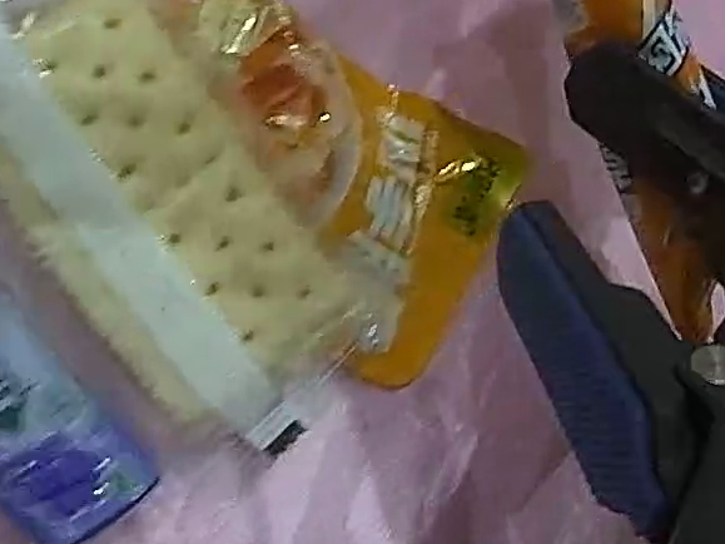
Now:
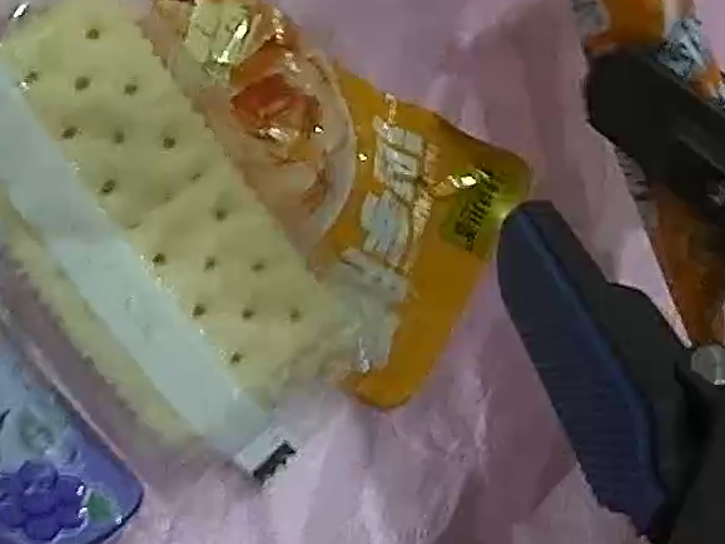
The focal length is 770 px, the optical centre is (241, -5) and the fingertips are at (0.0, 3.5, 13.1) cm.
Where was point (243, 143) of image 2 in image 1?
[254, 129]
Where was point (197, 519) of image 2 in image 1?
[211, 495]
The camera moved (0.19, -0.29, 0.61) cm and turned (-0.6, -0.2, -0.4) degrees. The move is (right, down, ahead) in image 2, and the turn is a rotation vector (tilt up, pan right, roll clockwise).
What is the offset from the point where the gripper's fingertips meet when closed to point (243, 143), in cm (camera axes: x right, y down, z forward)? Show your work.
Match in image 1: (254, 129)
Lens distortion: small
With the camera's turn undone = (254, 129) rotated by (0.6, 0.2, 0.4) degrees = (256, 121)
Disparity in y = 121 − 143 = -22 px
Pixels from centre = 121 − (-5) = 126 px
Depth = (focal length × move down − pixels from centre × move ahead) ÷ disparity = (770 × (-0.29) − 126 × 0.61) ÷ (-22) = (-223.3 − 76.86) ÷ (-22) = -300.16 ÷ (-22) = 13.6 cm
Right of the camera = (x − centre x) × depth ÷ focal length = (243 − 241) × 13.6 ÷ 770 = 0.0 cm
Down from the camera = (y − centre y) × depth ÷ focal length = (143 − (-5)) × 13.6 ÷ 770 = 2.6 cm
Offset = (right, down, depth) − fingertips = (0.0, 2.6, 13.6) − (0.0, 3.5, 13.1) = (0.0, -0.9, 0.5) cm
Between the fingers? maybe
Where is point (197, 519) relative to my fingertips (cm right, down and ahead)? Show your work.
Match in image 1: (211, 495)
Lens distortion: too large to triangulate
Depth by eye ≈ 11.4 cm
Right of the camera ≈ -0.8 cm
Down from the camera ≈ 9.3 cm
Offset = (right, down, depth) − fingertips = (-0.8, 9.3, 11.4) − (0.0, 3.5, 13.1) = (-0.8, 5.8, -1.7) cm
Between the fingers? no
